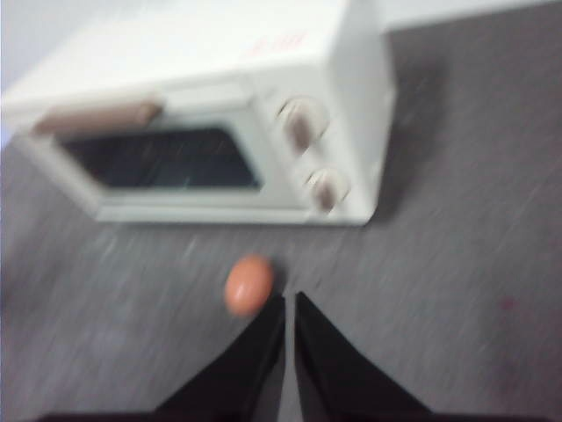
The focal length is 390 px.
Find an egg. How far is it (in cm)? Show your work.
Pixel: (248, 286)
Edges: (234, 314), (263, 256)
Size in pixels = sqrt((263 - 234)^2 + (314 - 256)^2) = 65 px
Physical size: about 6.0 cm
Depth = focal length * physical size / size in pixels = 390 * 6.0 / 65 = 36.0 cm
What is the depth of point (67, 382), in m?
0.393
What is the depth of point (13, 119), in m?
0.401
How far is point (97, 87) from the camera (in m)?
0.336
